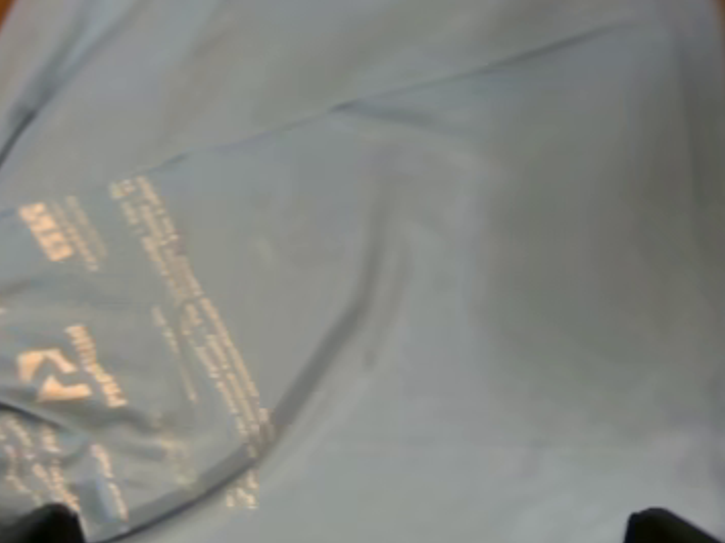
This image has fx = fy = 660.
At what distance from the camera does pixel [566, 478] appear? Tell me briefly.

The camera sees pixel [566, 478] at a depth of 12.0 in.

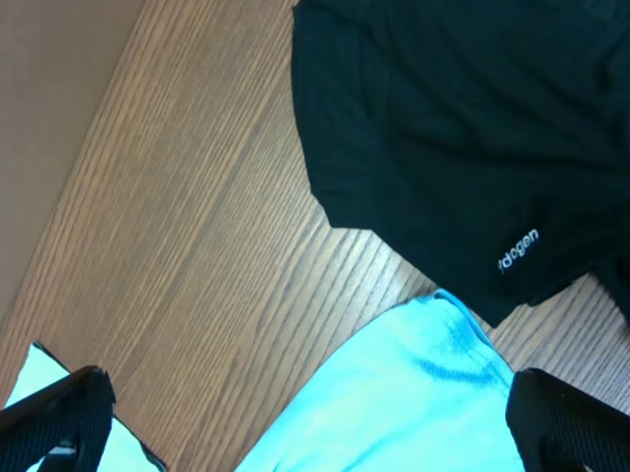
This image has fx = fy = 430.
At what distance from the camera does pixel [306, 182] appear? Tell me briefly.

The camera sees pixel [306, 182] at a depth of 13.8 in.

